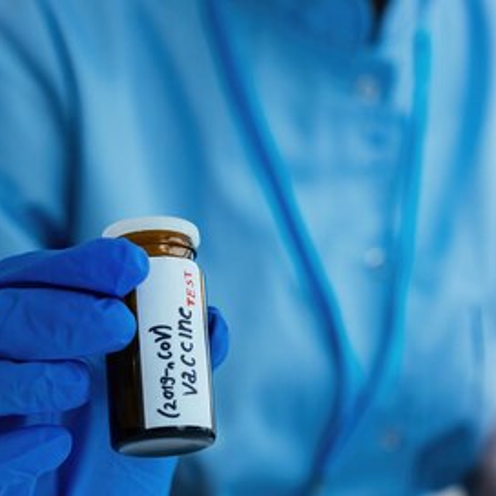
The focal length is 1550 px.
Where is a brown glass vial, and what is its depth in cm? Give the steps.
Position in the image: (163, 347)
Edge pixels: (161, 454), (166, 217)
Apparent span = √((166 − 161)² + (454 − 217)²) = 237 px
True span ≈ 7.7 cm
Distance = focal length × true span / apparent span = 1550 × 7.7 / 237 = 50.4 cm
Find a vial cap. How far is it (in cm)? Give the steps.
Position in the image: (154, 227)
Edge pixels: (108, 227), (197, 228)
Apparent span = √((197 − 108)² + (228 − 227)²) = 89 px
True span ≈ 3.0 cm
Distance = focal length × true span / apparent span = 1550 × 3.0 / 89 = 52.2 cm
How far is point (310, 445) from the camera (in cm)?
74.4
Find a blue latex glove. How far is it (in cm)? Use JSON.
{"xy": [41, 436], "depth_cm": 51.4}
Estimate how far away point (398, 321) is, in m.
0.749
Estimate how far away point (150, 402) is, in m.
0.493
